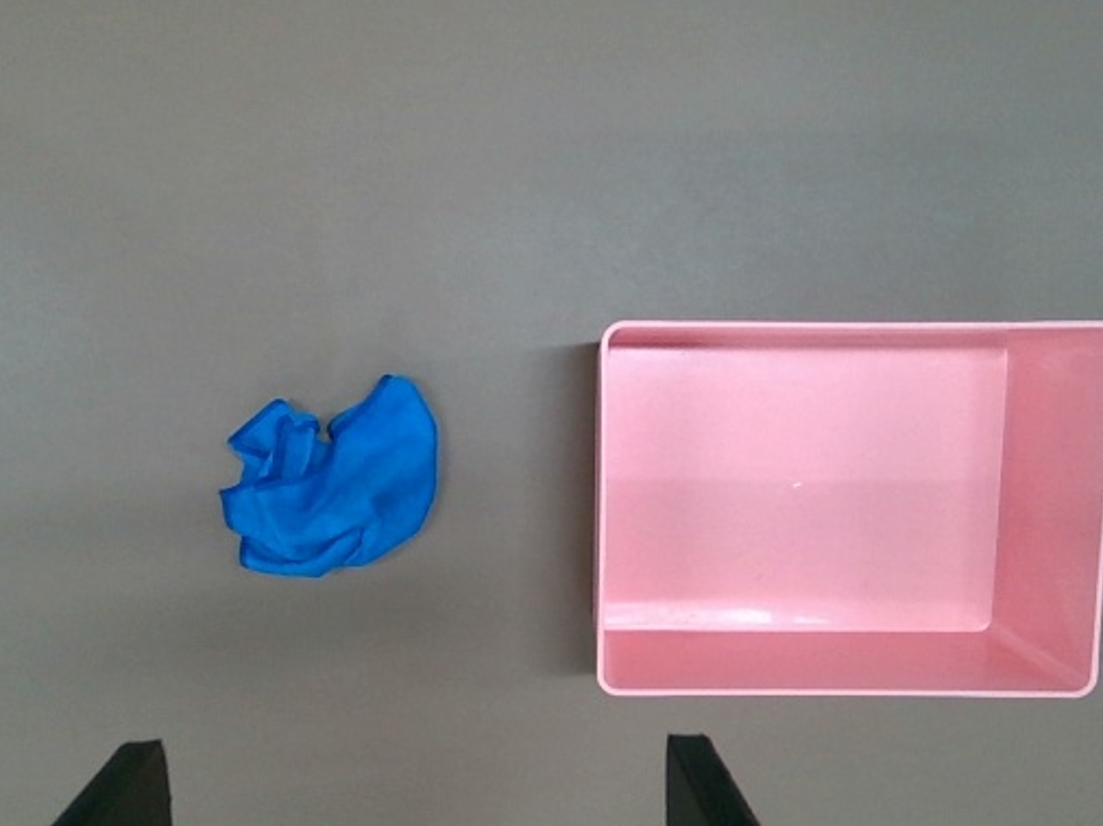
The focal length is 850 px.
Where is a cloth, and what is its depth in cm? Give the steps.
Position in the image: (334, 480)
Endpoints: (223, 504), (436, 457)
Apparent size = √((436 - 223)² + (504 - 457)²) = 218 px
Physical size ≈ 16.0 cm
Depth = focal length · physical size / apparent size = 850 · 16.0 / 218 = 62.4 cm
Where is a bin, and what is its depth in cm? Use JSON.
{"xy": [851, 508], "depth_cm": 62.6}
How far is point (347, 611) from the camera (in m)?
0.652
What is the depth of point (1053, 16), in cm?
58.5
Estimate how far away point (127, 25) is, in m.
0.607
